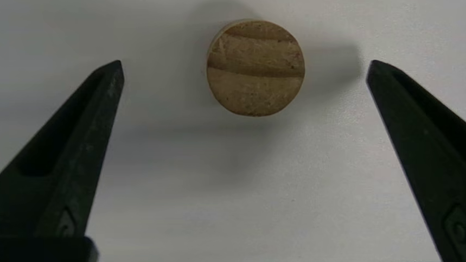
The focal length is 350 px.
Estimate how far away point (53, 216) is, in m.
0.070
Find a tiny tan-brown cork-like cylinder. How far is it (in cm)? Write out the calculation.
Position in the image: (254, 73)
Edges: (206, 68), (304, 68)
Apparent size = 304 − 206 = 98 px
Physical size ≈ 3.2 cm
Depth = focal length × physical size / apparent size = 350 × 3.2 / 98 = 11.4 cm
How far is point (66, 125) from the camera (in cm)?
9.1
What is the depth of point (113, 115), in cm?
11.5
